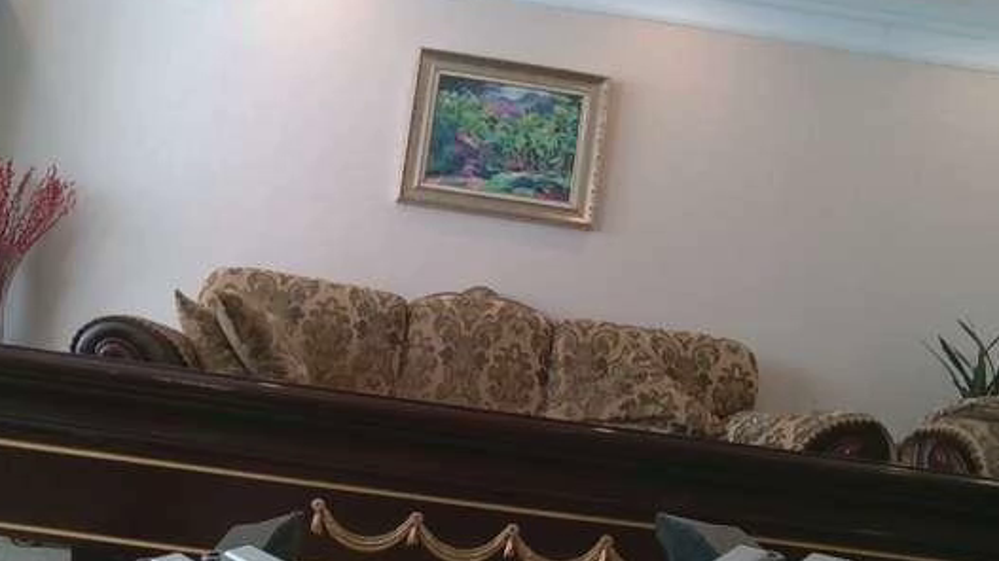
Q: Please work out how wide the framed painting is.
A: Roughly 2.6 ft
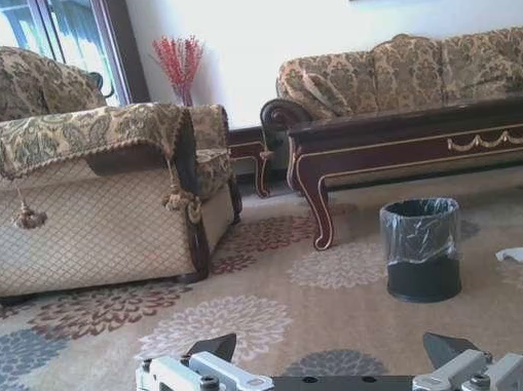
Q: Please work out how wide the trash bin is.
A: Roughly 0.6 ft
